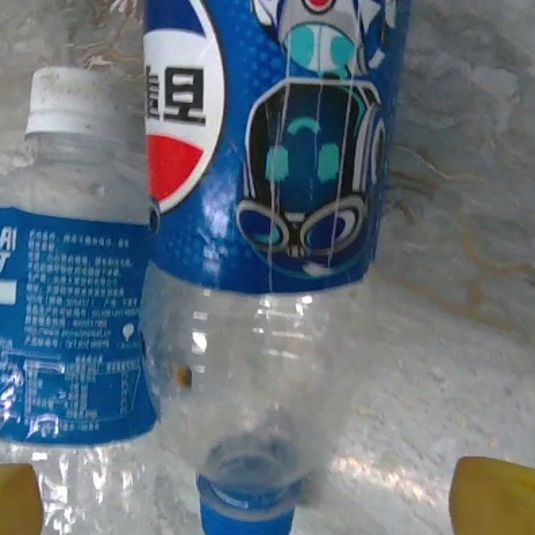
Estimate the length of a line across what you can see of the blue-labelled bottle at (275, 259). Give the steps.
Physical size ~ 4.9 cm
Edge pixels: (153, 258), (372, 260)
Apparent size = sqrt((372 - 153)**2 + (260 - 258)**2) = 219 px
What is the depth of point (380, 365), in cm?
16.1
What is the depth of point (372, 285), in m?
0.161
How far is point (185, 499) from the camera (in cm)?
19.9
